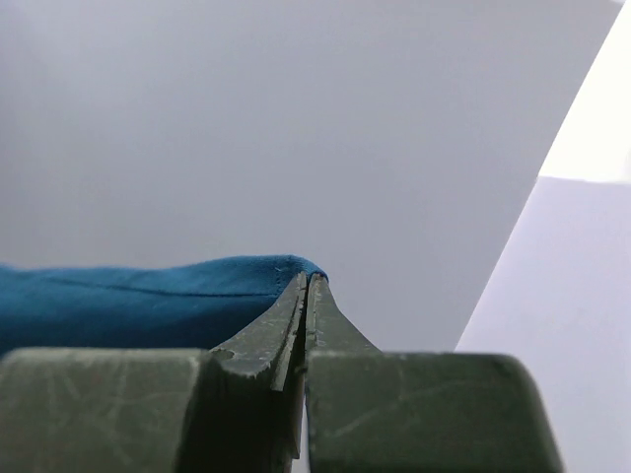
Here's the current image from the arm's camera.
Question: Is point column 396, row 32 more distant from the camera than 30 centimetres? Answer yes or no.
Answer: yes

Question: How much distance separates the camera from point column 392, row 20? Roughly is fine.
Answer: 71 centimetres

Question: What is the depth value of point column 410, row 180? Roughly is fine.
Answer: 76 centimetres

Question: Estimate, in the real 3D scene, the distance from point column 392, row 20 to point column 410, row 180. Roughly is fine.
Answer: 30 centimetres

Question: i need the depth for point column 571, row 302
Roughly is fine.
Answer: 76 centimetres

